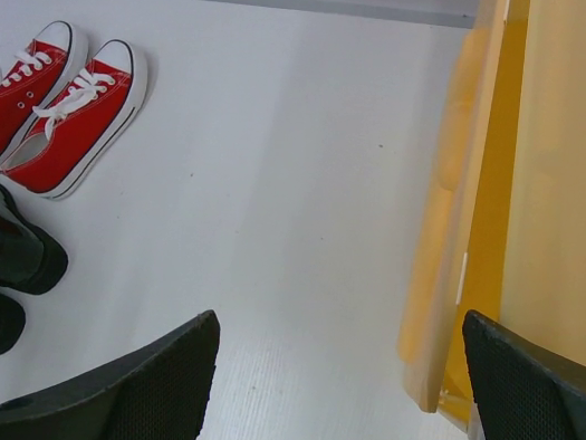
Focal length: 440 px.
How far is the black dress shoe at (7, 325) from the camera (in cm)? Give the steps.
Real size ~ 6.7 cm
Edges: (7, 297), (7, 351)
Size in pixels = 351 - 297 = 54 px
Distance = focal length * real size / size in pixels = 440 * 6.7 / 54 = 54.6 cm
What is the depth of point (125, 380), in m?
0.086
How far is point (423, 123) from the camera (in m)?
0.574
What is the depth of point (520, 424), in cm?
9.9
